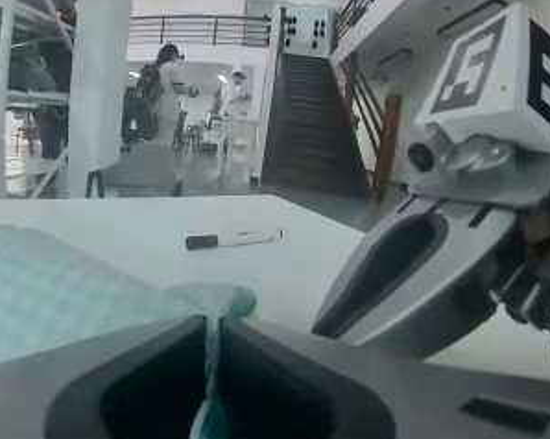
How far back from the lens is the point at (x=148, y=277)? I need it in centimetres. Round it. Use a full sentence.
Looking through the camera, the point at (x=148, y=277) is about 25 centimetres away.
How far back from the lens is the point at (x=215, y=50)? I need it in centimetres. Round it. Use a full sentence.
Looking through the camera, the point at (x=215, y=50) is about 618 centimetres away.
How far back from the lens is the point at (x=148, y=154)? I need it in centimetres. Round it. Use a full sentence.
Looking through the camera, the point at (x=148, y=154) is about 147 centimetres away.
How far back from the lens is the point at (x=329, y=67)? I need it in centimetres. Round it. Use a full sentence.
Looking through the camera, the point at (x=329, y=67) is about 616 centimetres away.
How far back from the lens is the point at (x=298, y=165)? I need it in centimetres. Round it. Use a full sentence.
Looking through the camera, the point at (x=298, y=165) is about 415 centimetres away.
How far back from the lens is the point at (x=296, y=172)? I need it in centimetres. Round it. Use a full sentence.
Looking through the camera, the point at (x=296, y=172) is about 405 centimetres away.
